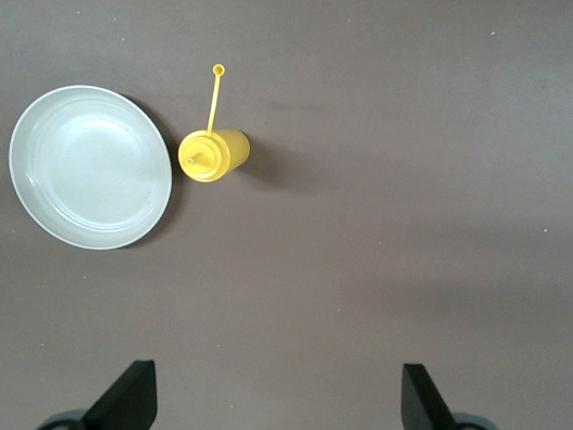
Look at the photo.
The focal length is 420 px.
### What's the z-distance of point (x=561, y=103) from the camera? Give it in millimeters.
Roughly 478 millimetres

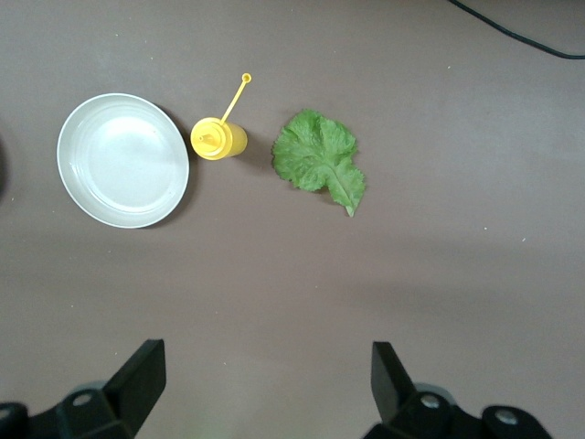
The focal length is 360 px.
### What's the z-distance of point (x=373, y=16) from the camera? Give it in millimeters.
Roughly 494 millimetres

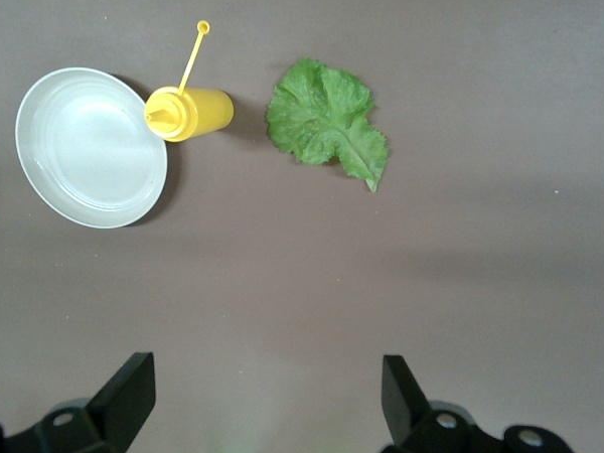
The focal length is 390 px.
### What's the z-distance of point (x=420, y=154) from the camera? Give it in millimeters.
Roughly 461 millimetres

